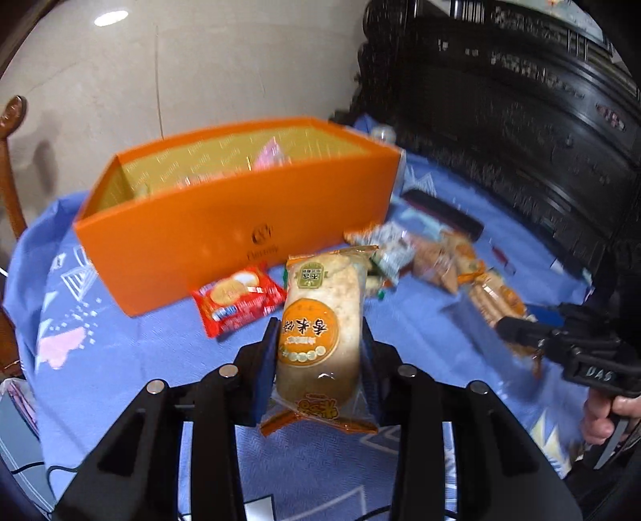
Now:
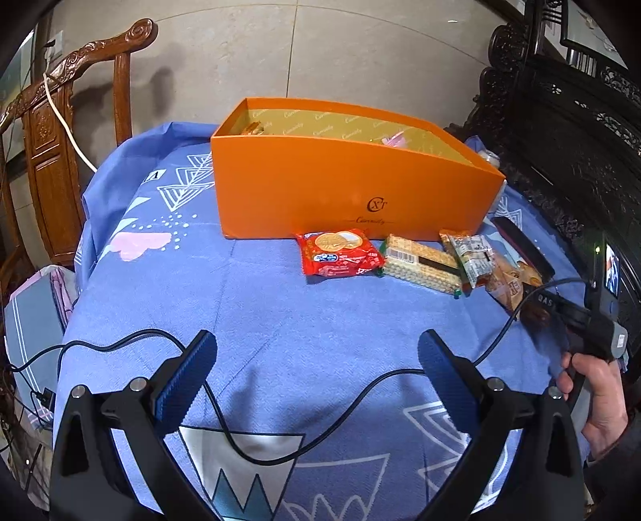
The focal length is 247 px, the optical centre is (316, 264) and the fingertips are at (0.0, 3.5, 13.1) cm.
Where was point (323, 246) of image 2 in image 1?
[219, 300]
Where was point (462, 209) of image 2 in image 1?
[362, 202]
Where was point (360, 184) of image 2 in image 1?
[239, 221]
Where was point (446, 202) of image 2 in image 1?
[339, 202]
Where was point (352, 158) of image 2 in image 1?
[223, 197]
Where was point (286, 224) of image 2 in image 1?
[180, 283]
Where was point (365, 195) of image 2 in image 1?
[248, 229]
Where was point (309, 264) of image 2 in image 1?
[211, 325]
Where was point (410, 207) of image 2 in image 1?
[301, 222]
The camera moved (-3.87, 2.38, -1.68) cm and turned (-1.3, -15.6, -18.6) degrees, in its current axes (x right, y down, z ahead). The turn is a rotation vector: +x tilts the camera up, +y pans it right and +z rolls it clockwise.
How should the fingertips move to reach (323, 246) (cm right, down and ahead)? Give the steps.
Match in image 1: (219, 300)
Lens distortion: too large to triangulate
Estimated depth ~ 23.6 cm
Right of the camera = (x - centre x) * depth / focal length = (323 - 316) * 23.6 / 247 = 0.7 cm
Down from the camera = (y - centre y) * depth / focal length = (246 - 264) * 23.6 / 247 = -1.7 cm
From the fingertips = (right, down, depth) - fingertips = (0.7, -1.7, 23.6) - (0.0, 3.5, 13.1) = (0.7, -5.2, 10.5) cm
Between the fingers? no
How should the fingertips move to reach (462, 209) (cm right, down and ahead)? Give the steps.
Match in image 1: (362, 202)
Lens distortion: too large to triangulate
Estimated depth ~ 26.3 cm
Right of the camera ~ 18.1 cm
Down from the camera ~ -6.7 cm
From the fingertips = (right, down, depth) - fingertips = (18.1, -6.7, 26.3) - (0.0, 3.5, 13.1) = (18.1, -10.2, 13.2) cm
Between the fingers? no
